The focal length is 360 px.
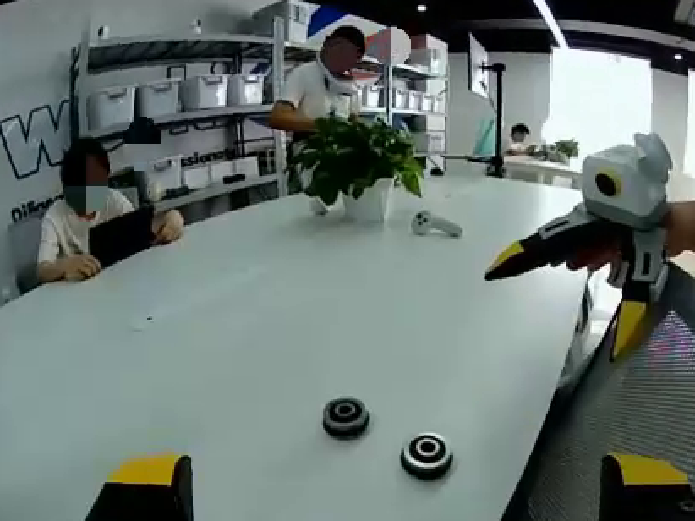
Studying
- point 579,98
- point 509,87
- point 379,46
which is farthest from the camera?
point 509,87

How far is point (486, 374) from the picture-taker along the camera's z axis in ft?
1.21

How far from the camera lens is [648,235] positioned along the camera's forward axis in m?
0.25

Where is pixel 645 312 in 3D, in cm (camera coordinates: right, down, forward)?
(27.8, 4.2, 25.0)

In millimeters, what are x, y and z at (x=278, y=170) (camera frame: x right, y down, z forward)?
(-538, -685, 2636)

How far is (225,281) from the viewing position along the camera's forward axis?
68.2 cm

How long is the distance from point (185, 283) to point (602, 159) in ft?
2.37

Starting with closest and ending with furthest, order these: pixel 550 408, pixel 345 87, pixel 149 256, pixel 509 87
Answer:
pixel 550 408, pixel 149 256, pixel 345 87, pixel 509 87

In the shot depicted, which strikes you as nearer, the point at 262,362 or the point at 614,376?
the point at 614,376

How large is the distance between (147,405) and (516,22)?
533.6cm

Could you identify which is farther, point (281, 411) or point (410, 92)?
point (410, 92)

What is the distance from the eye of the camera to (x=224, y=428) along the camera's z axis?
32.5 centimetres

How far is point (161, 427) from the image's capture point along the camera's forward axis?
0.33m

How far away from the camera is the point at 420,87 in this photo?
4.30 metres

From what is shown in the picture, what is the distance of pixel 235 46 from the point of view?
227.9cm

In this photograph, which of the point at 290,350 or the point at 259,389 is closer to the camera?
the point at 259,389

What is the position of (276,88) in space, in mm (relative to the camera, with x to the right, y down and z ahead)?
(-563, -1263, 2409)

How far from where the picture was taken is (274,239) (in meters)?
0.92

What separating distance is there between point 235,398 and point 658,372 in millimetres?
417

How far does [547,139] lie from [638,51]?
6.853 ft

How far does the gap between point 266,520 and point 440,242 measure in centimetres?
69.6

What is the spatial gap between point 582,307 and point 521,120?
5.06m

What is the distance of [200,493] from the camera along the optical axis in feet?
0.82
